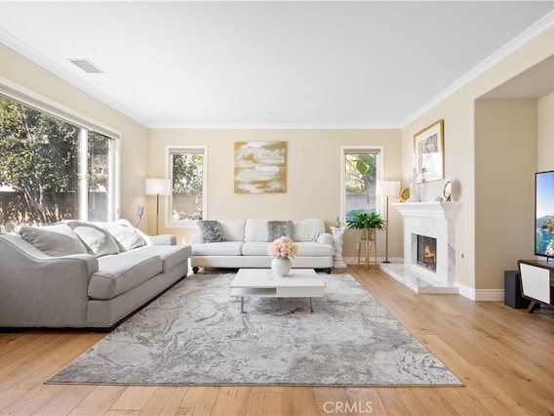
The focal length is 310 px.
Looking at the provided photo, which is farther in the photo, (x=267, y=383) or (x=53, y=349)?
(x=53, y=349)

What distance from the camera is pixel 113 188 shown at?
4941 mm

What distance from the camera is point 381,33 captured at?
9.05 feet

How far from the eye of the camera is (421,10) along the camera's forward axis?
241cm

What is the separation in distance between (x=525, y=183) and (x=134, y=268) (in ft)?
14.5

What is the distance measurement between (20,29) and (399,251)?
239 inches

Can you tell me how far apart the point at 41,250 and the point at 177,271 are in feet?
5.66

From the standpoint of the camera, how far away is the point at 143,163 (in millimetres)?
5866

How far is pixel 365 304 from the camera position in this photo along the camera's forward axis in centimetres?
340

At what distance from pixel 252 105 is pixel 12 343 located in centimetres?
396

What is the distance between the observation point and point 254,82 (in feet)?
12.8

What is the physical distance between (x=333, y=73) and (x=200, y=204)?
363 cm

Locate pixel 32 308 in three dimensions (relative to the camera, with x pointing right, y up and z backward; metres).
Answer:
(-2.06, -0.84, -2.62)

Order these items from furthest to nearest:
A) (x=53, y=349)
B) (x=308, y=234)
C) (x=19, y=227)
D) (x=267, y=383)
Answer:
1. (x=308, y=234)
2. (x=19, y=227)
3. (x=53, y=349)
4. (x=267, y=383)

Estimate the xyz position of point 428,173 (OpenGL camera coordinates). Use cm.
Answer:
(232, 53, -468)

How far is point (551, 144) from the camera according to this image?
3.35 meters

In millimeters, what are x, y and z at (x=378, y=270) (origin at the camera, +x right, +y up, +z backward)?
(1750, -1080, -5259)

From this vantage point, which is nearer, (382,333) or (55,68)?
(382,333)

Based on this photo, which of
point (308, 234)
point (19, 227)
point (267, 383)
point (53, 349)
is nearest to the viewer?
point (267, 383)

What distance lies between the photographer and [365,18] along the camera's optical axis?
8.30ft

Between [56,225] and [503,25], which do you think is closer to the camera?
[503,25]

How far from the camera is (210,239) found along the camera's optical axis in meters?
5.35

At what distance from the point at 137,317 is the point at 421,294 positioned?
3298 millimetres
